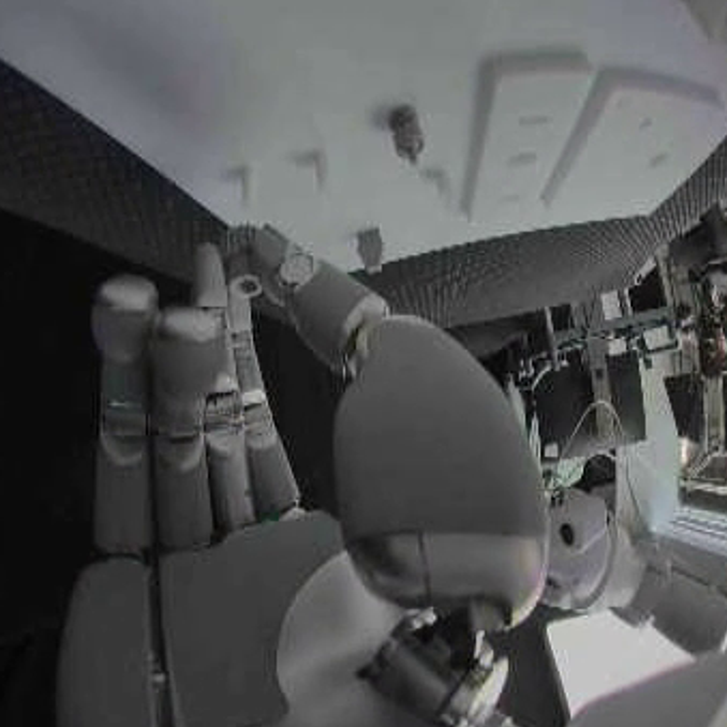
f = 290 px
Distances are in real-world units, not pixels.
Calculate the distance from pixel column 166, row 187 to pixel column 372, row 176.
That's roughly 12.1 centimetres.
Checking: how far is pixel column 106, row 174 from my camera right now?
About 9.9 centimetres from the camera.
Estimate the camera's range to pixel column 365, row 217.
About 19.9 centimetres from the camera.
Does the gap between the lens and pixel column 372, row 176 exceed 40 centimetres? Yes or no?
no
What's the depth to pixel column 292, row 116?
Looks like 10.8 centimetres.
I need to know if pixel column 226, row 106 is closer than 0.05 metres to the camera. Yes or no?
no
